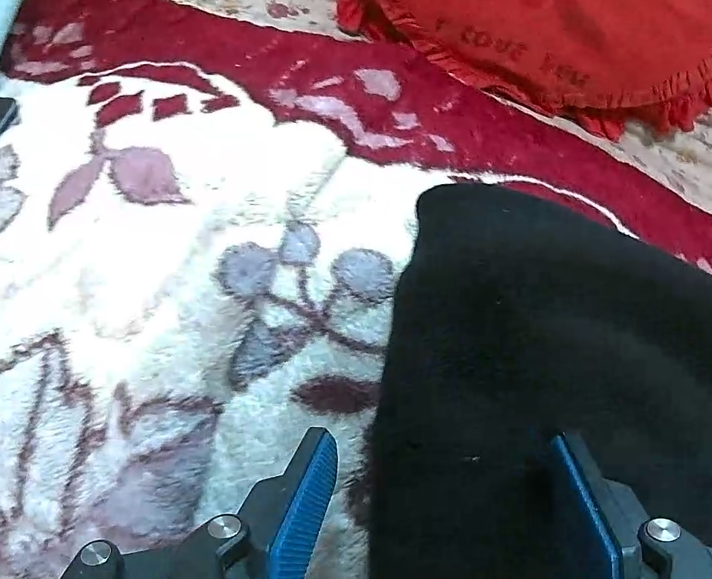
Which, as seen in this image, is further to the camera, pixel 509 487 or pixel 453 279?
pixel 453 279

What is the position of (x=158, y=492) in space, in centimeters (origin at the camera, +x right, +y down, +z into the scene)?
(-6.6, 6.1, 12.7)

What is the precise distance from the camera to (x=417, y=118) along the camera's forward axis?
9.58 inches

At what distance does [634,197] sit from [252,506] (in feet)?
0.93

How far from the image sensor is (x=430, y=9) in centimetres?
31.7

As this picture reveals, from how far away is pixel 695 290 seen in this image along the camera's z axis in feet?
0.42

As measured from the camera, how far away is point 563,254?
0.425 ft

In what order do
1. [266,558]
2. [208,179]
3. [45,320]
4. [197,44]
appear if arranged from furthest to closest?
1. [197,44]
2. [208,179]
3. [45,320]
4. [266,558]

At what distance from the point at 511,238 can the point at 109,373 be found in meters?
0.14

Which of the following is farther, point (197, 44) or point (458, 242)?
point (197, 44)

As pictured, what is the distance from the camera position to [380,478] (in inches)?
4.75

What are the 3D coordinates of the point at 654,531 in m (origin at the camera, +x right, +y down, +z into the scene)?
(0.053, 0.044, 0.061)

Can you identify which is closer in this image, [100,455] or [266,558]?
[266,558]

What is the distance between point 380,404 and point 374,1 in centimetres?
35.1

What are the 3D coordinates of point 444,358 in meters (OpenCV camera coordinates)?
(0.025, 0.019, 0.126)

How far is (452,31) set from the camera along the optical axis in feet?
1.06

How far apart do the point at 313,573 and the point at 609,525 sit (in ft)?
0.31

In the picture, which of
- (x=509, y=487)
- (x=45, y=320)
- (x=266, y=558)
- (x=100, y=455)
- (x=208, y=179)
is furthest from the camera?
(x=208, y=179)

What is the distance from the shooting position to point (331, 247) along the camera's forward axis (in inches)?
7.20

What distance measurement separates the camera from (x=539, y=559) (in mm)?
98

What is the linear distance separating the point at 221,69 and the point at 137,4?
0.474ft

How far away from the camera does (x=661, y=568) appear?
54 mm

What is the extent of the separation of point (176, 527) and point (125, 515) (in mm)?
19
